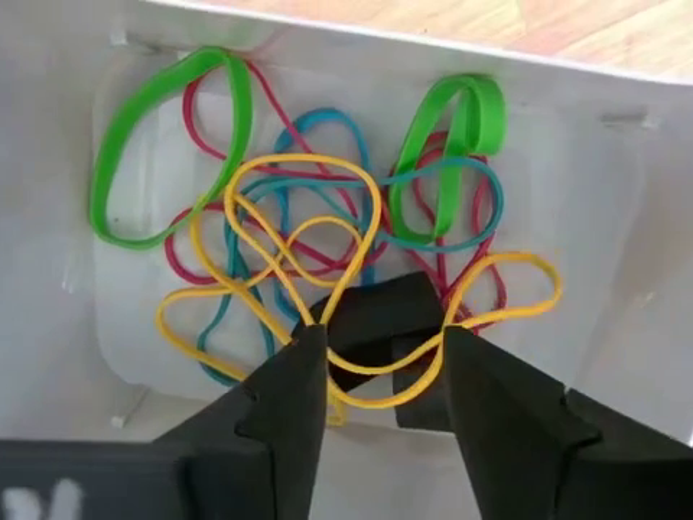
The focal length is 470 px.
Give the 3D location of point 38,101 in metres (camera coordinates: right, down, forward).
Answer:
(-0.083, -0.042, 0.121)

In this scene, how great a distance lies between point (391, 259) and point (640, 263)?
0.261 ft

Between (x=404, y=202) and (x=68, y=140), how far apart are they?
10.6cm

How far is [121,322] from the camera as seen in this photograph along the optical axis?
0.166 m

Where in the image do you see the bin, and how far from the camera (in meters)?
[33, 87], 0.119 meters

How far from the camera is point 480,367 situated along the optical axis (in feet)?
0.272

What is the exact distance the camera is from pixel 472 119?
0.378 ft

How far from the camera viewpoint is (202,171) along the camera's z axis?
151 millimetres

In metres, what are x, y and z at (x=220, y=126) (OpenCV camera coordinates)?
(-0.040, -0.042, 0.147)

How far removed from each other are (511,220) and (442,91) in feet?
0.175

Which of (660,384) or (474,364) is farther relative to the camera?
(660,384)

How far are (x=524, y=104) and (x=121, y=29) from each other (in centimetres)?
12.0

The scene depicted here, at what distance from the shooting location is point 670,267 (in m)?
0.140

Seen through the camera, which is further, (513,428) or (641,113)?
(641,113)

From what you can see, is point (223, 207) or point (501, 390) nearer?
point (501, 390)

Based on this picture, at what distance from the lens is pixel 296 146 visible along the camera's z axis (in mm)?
148

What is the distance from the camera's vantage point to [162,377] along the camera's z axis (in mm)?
173

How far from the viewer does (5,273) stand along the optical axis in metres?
0.118

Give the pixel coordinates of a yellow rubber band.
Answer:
(293, 247)
